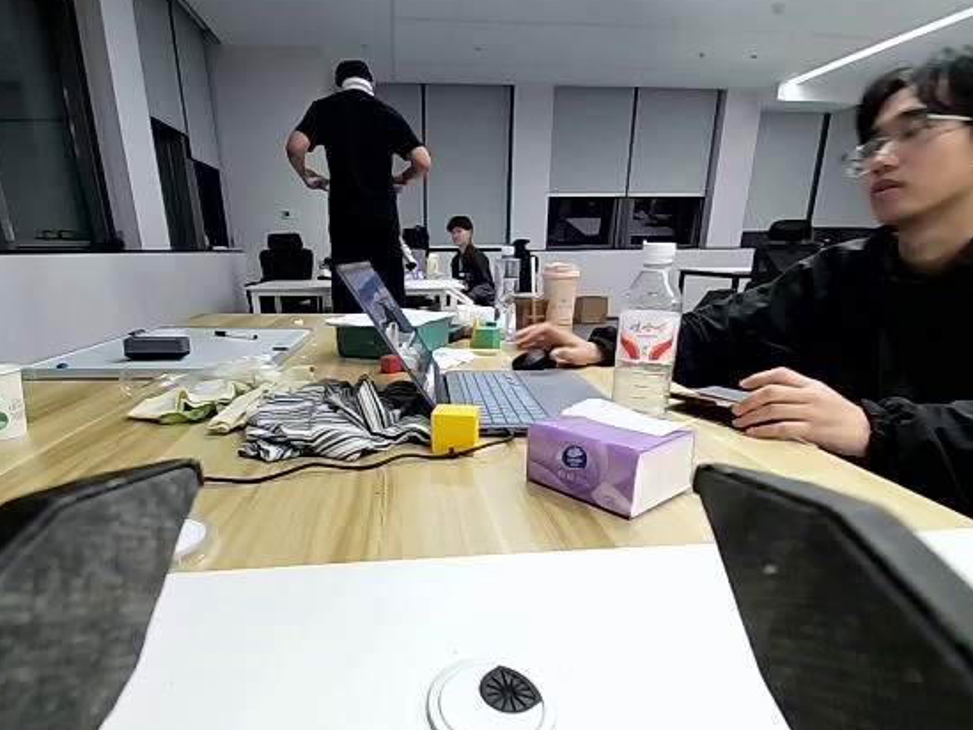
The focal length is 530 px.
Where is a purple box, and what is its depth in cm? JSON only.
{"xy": [615, 468], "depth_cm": 42.7}
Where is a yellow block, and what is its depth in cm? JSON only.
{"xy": [454, 420], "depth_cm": 54.9}
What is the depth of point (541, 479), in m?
0.486
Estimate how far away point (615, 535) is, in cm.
39.9
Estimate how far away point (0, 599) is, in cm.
5.4
